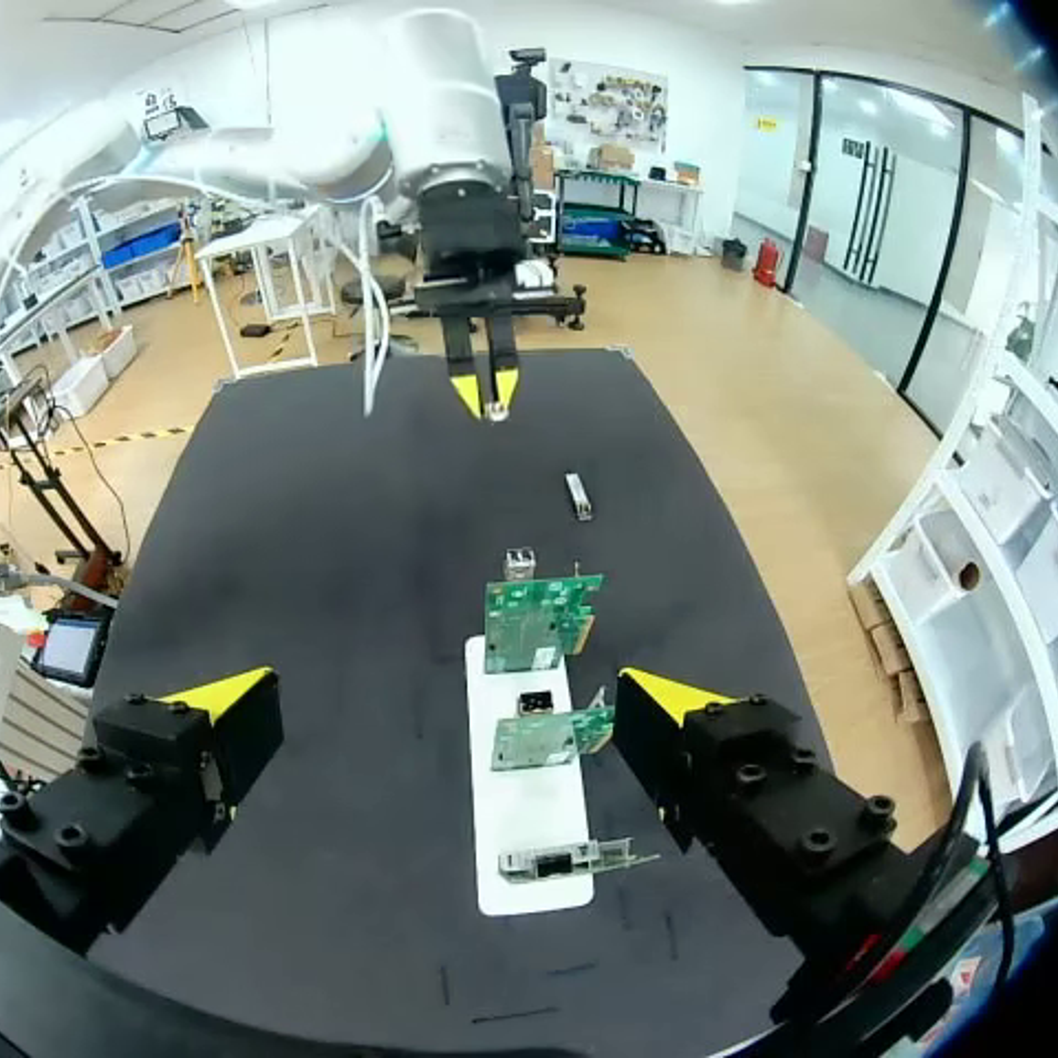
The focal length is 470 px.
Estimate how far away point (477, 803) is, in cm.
28.9
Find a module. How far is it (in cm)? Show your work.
Pixel: (534, 618)
Endpoints: (484, 628), (594, 620)
Apparent size = √((594 − 484)² + (628 − 620)²) = 110 px
Physical size ≈ 7.0 cm
Depth = focal length × physical size / apparent size = 470 × 7.0 / 110 = 29.9 cm
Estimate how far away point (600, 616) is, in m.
0.40
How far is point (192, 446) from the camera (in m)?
0.58
